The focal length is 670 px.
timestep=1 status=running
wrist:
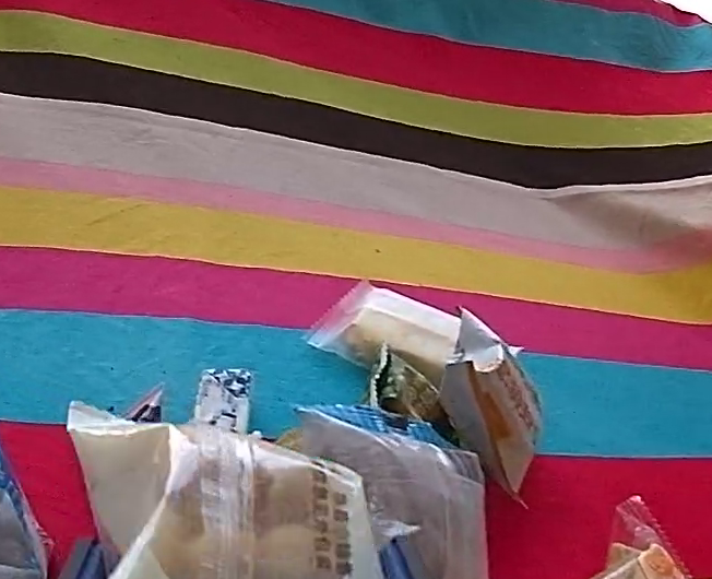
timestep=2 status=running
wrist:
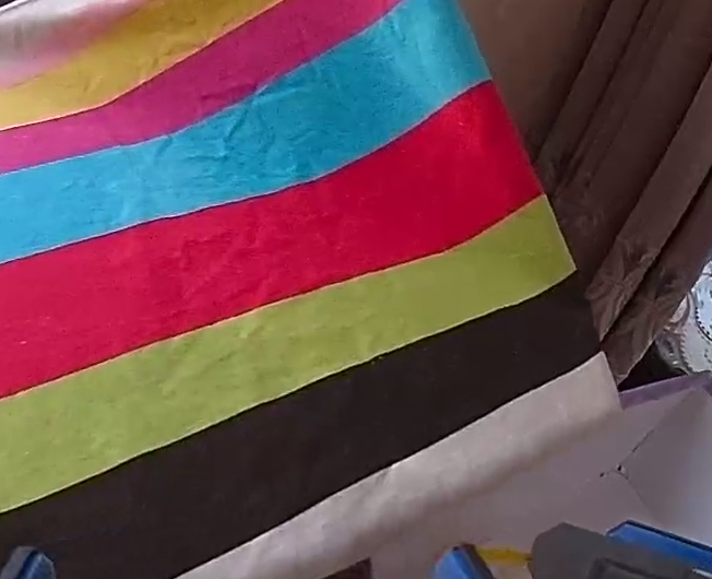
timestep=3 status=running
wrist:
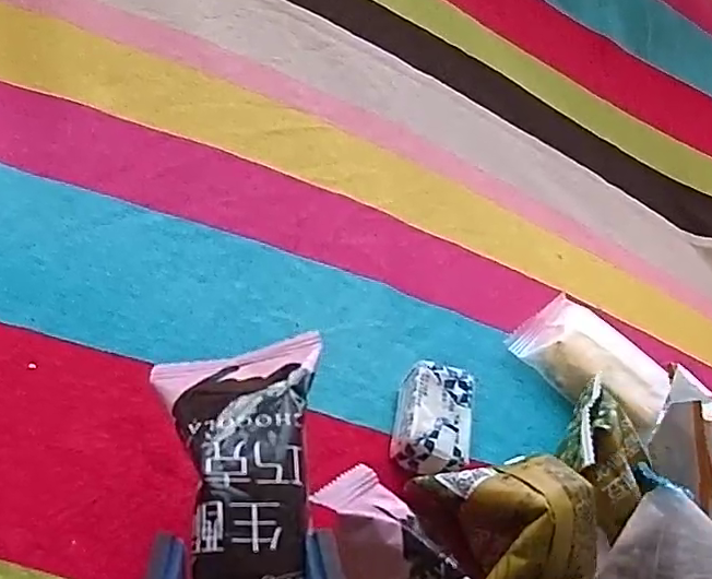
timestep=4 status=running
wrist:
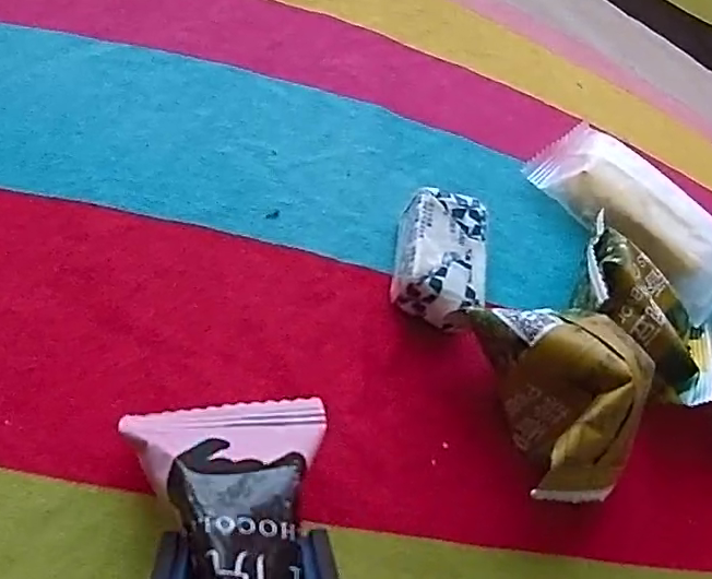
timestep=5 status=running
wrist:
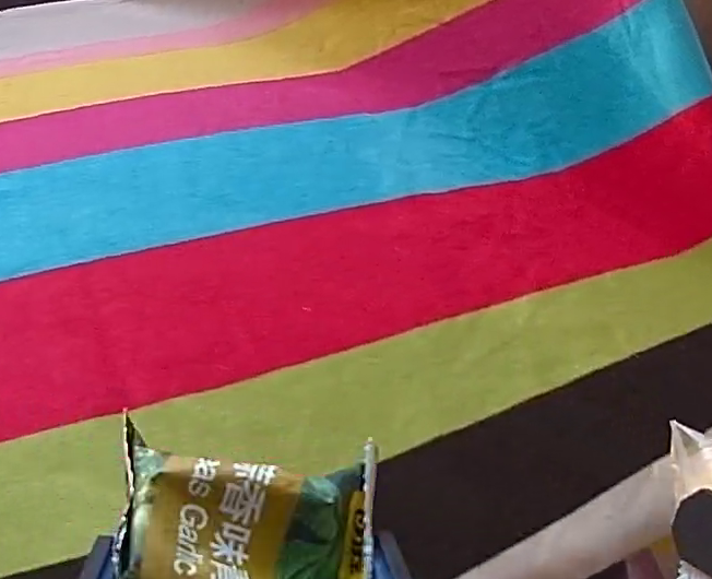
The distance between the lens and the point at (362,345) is 24.4 cm.
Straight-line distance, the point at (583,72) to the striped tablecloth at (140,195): 25.3 cm.
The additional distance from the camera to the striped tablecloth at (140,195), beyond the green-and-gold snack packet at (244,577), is 17.6 cm.
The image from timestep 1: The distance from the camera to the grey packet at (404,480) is 17.8 cm.
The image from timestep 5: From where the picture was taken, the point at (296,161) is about 31.0 cm away.
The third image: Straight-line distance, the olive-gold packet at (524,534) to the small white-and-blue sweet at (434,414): 5.0 cm.
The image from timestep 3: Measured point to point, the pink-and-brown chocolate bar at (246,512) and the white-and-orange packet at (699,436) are 15.7 cm apart.
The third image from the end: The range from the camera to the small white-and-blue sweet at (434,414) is 20.2 cm.
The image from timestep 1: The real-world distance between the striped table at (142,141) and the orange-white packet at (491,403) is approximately 26.7 cm.
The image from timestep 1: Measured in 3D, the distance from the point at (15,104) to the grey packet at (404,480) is 34.0 cm.
